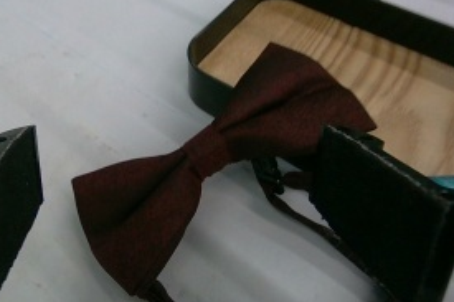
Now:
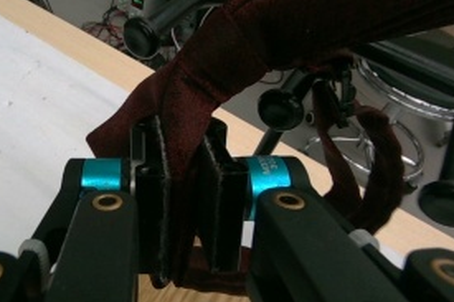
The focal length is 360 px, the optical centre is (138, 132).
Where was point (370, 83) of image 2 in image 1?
out of view
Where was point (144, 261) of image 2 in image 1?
on the gripper
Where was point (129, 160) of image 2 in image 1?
on the gripper
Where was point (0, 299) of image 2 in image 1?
on the gripper
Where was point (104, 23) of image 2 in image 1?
out of view
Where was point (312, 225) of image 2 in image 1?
on the gripper
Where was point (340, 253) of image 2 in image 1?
on the gripper
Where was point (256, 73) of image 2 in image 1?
on the gripper
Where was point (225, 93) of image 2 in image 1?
on the gripper
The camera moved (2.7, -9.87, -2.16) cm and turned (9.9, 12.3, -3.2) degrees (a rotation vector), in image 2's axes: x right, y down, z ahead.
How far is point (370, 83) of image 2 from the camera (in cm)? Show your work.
Match in image 1: out of view, so can't triangulate
Depth ≈ 91.7 cm
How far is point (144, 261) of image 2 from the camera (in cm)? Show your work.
Match in image 1: it moves with the camera, so can't triangulate
Depth ≈ 8.6 cm
